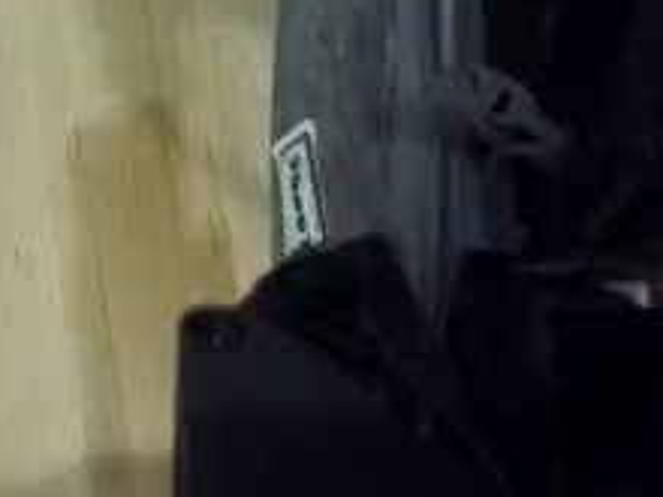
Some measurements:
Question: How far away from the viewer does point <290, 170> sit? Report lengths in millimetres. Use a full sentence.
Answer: The depth of point <290, 170> is 241 millimetres.

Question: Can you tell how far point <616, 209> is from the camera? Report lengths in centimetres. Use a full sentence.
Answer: In camera coordinates, point <616, 209> has a depth of 14.6 centimetres.

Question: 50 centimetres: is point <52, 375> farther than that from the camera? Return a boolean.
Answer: False

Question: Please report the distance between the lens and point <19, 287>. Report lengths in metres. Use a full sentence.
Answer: Point <19, 287> lies at roughly 0.286 metres from the camera.

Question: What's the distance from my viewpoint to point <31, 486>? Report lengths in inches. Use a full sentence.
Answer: In this image, the depth of point <31, 486> is roughly 10.7 inches.

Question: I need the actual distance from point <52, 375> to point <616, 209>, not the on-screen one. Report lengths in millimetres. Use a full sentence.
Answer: The actual distance between point <52, 375> and point <616, 209> is close to 175 millimetres.

